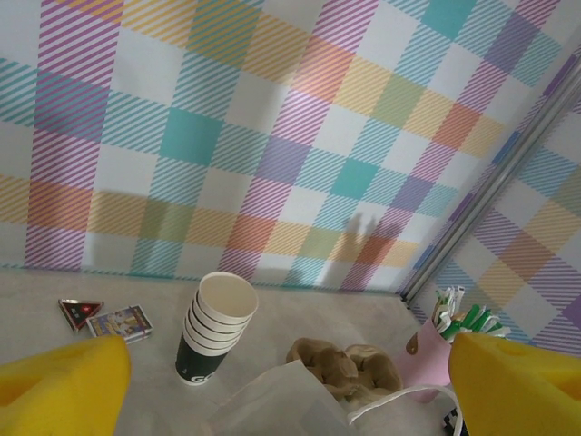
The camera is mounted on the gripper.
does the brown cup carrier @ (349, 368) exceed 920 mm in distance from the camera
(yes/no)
No.
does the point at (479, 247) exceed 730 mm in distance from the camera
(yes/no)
Yes.
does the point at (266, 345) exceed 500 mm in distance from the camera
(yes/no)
Yes.
